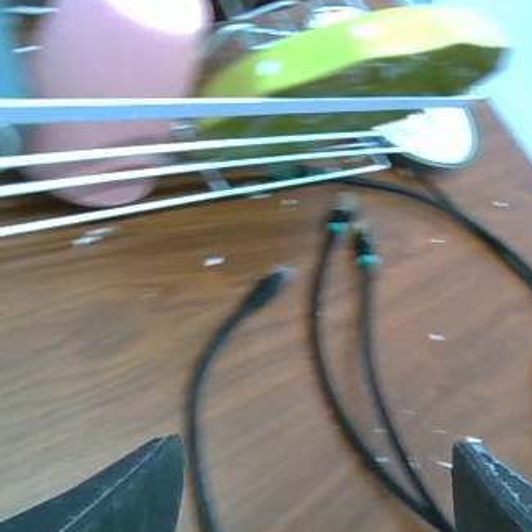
Input: Would you be wrong to say the green plate located at [403, 51] is in neither the centre nor the right of the picture?
Output: yes
Input: Which direction, right or left, do you sweep the pink cup located at [128, 27] to get it closer to the gripper, as the camera sees it?
Output: right
Input: Would tapping the pink cup located at [128, 27] from the left move it closer to the middle of the image?
Output: yes
